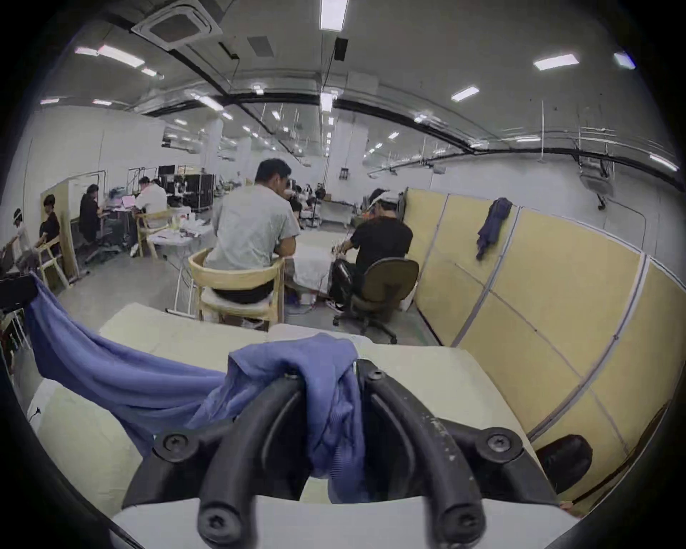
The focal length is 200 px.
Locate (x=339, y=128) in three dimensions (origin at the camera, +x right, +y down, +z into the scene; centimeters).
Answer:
(-9.9, -441.7, 510.0)

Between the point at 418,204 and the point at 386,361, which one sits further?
the point at 418,204

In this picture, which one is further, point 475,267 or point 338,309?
point 338,309

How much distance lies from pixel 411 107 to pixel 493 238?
6.099 metres

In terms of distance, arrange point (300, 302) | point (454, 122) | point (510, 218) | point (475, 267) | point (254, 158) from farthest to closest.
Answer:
point (254, 158), point (454, 122), point (300, 302), point (475, 267), point (510, 218)

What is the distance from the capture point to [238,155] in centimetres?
602.9

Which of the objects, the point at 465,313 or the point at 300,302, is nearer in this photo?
the point at 465,313

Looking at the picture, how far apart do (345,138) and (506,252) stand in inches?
228.97

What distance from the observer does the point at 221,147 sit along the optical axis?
5.708m

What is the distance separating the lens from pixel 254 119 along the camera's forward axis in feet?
18.282

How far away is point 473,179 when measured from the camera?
6.004 m

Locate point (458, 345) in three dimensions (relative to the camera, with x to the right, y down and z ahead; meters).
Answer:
(0.947, 0.582, 1.434)

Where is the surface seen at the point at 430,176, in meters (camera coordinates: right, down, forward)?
(1.294, -1.478, 2.619)

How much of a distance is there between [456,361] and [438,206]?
69.35 inches

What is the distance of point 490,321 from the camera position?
3.840 feet

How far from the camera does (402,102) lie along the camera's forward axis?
4565mm

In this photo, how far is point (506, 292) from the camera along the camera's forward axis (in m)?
1.078

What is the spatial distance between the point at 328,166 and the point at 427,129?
3.256 meters

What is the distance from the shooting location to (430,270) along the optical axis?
207.6cm

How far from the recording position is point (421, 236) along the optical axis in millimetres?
2346

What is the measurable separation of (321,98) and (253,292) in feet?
16.482

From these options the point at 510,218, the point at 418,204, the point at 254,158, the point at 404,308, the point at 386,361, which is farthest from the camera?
the point at 254,158

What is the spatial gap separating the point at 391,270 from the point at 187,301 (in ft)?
6.086
